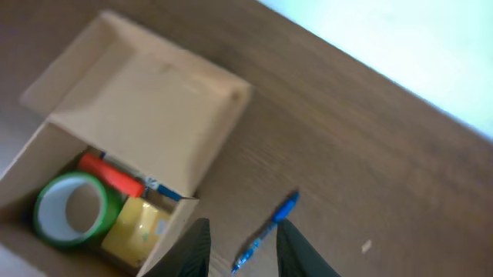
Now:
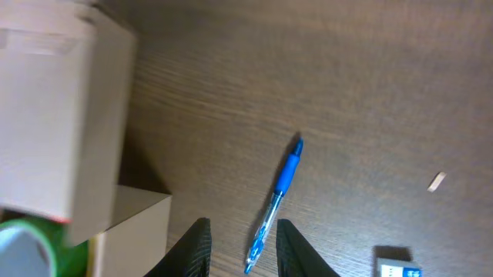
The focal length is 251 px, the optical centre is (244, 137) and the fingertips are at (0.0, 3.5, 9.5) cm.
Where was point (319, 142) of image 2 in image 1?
[307, 200]
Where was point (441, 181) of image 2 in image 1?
[369, 246]
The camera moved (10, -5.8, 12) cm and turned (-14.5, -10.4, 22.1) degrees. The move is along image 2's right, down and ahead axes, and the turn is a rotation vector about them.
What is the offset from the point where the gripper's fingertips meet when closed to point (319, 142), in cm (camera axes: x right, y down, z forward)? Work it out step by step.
Match in image 1: (307, 200)
Lens distortion: small
With the camera's turn undone = (307, 200) rotated by (14.5, 10.4, -22.1) degrees = (364, 100)
Parallax in x = 364 − 319 = 45 px
Pixels from centre = 364 − 244 = 120 px
Depth = (focal length × move right − pixels from centre × move ahead) ÷ parallax = (251 × 10 − 120 × 12) ÷ 45 = (2510 − 1440) ÷ 45 = 1070 ÷ 45 = 23.8 cm
Right of the camera = (x − centre x) × depth ÷ focal length = (319 − 244) × 23.8 ÷ 251 = 7.1 cm
Down from the camera = (y − centre y) × depth ÷ focal length = (142 − 137) × 23.8 ÷ 251 = 0.5 cm
From the fingertips = (right, down, depth) − fingertips = (7.1, 0.5, 23.8) − (0.0, 3.5, 9.5) = (7.1, -3.0, 14.3) cm
Would closing now pinch that exact spot? no
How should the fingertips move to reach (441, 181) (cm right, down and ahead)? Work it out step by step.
Match in image 1: (369, 246)
Lens distortion: small
With the camera's turn undone = (369, 246) rotated by (14.5, 10.4, -22.1) degrees = (446, 121)
Parallax in y = 121 − 181 = -60 px
Pixels from centre = 121 − 137 = -16 px
Depth = (focal length × move down − pixels from centre × move ahead) ÷ parallax = (251 × (-5.8) − (-16) × 12) ÷ (-60) = (-1455.8 − (-192)) ÷ (-60) = -1263.8 ÷ (-60) = 21.1 cm
Right of the camera ≈ 16.8 cm
Down from the camera ≈ 3.7 cm
From the fingertips = (right, down, depth) − fingertips = (16.8, 3.7, 21.1) − (0.0, 3.5, 9.5) = (16.8, 0.2, 11.6) cm
Would closing now pinch that exact spot? no
